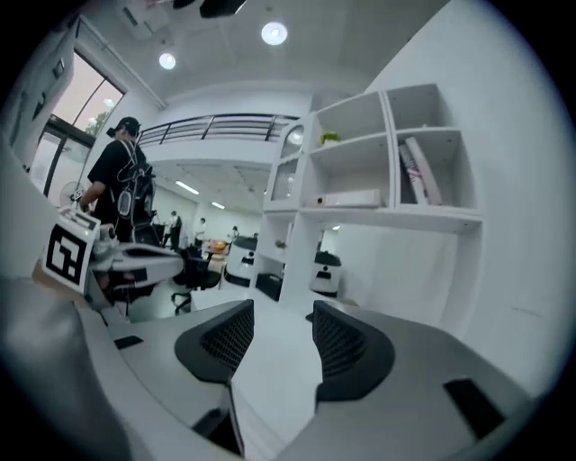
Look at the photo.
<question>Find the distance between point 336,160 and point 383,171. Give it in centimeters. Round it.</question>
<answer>26 centimeters.</answer>
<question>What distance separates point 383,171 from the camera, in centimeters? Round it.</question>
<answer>59 centimeters.</answer>
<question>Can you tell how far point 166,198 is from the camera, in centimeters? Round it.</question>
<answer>403 centimeters.</answer>
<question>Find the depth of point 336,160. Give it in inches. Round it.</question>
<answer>26 inches.</answer>
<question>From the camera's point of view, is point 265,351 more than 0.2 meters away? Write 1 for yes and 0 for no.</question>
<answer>1</answer>
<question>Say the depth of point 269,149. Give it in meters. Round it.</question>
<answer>2.21 meters.</answer>
